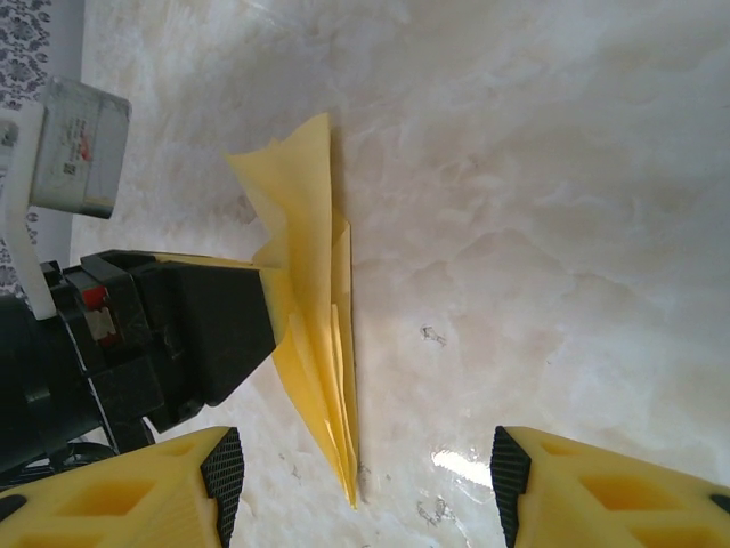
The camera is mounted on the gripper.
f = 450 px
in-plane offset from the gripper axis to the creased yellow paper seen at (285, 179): Left: 46 mm; up: 11 mm.
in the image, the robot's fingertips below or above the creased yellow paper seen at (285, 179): Below.
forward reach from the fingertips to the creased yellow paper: 191 mm.
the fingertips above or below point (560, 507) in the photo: Above.
